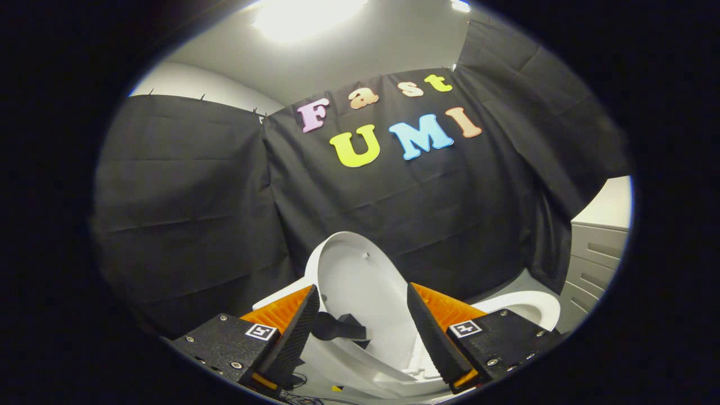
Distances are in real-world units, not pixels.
**What's the distance between pixel [445, 157] and pixel [409, 130]?**
31.4 centimetres.

**Nearer to camera: pixel [279, 252], or pixel [396, 111]?**
Pixel [279, 252].

**I want to know how far pixel [445, 157] is from the camera.**
104.0 centimetres.

